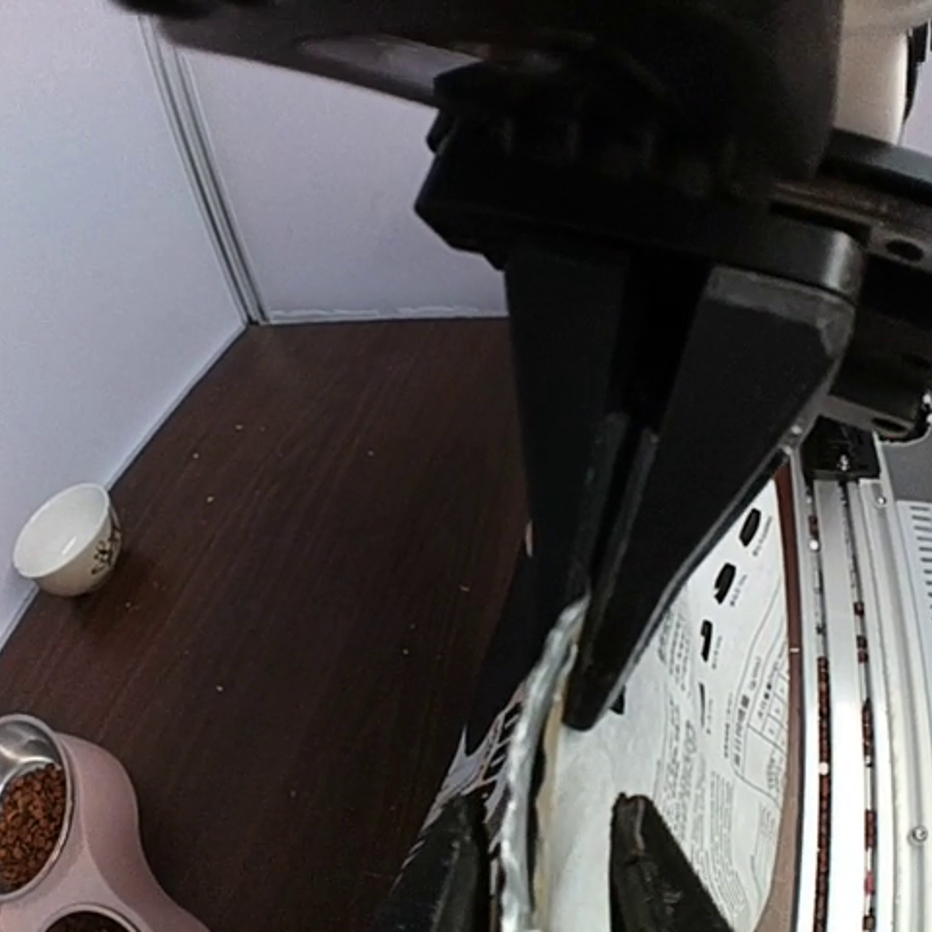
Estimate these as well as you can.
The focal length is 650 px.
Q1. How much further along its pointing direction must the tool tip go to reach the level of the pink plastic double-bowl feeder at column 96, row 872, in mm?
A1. 99

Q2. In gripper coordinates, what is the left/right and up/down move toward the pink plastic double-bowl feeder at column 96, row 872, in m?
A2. 0.276 to the left, then 0.248 down

